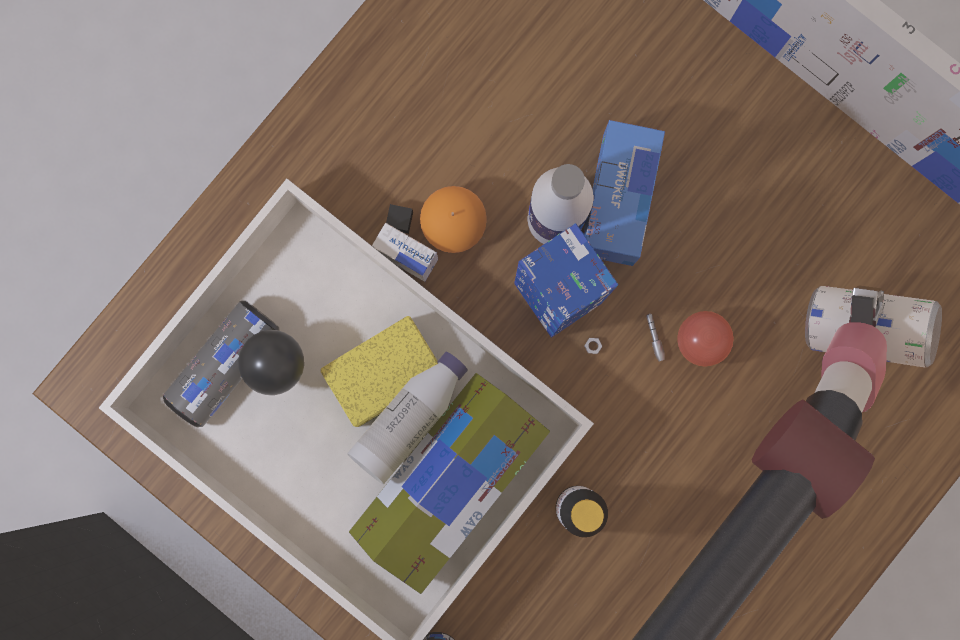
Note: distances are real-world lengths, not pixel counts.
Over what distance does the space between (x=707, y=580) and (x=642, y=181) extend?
44.2 cm

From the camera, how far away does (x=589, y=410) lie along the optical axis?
1495 mm

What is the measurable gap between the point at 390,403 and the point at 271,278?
20.2 centimetres

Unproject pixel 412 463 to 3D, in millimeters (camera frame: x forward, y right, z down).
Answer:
(1438, -69, 147)

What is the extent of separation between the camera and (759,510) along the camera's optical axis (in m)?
1.20

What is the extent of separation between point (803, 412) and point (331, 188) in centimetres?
57.9

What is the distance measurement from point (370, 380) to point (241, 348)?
13.6 centimetres

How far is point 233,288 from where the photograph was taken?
1.50m

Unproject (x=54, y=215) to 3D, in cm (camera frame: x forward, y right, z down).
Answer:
(239.8, -72.5, -17.8)

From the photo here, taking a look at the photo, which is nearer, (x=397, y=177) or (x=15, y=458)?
(x=397, y=177)

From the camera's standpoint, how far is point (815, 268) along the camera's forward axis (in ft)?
4.94

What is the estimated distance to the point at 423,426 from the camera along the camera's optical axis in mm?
1412

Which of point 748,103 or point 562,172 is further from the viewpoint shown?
point 748,103

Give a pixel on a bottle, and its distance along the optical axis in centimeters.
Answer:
(559,202), 131.8 centimeters

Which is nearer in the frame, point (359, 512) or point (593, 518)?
point (593, 518)

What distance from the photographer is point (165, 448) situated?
1436mm

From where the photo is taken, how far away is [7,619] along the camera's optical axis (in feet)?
5.24

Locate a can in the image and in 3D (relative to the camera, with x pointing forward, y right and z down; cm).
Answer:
(215, 366), at (144.3, -27.1, 4.8)

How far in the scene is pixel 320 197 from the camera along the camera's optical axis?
151.4 cm
